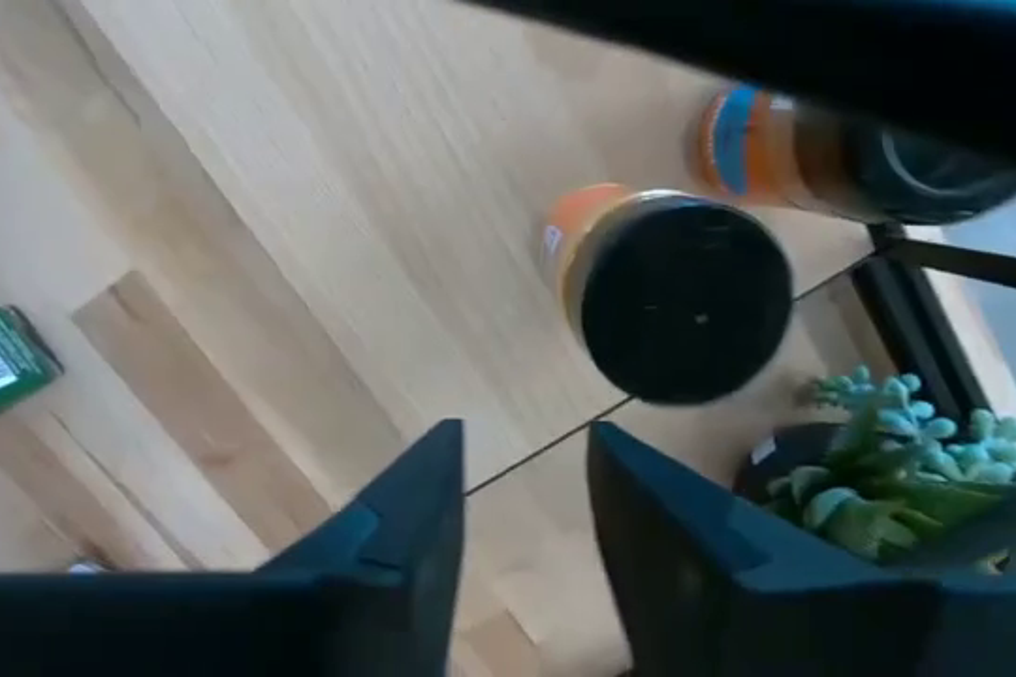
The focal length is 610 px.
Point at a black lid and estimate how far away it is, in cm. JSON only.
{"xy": [689, 281], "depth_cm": 12.3}
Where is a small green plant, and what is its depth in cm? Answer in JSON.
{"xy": [902, 480], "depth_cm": 21.4}
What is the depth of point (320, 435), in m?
0.305
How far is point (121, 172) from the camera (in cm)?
27.2
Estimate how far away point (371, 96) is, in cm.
21.9
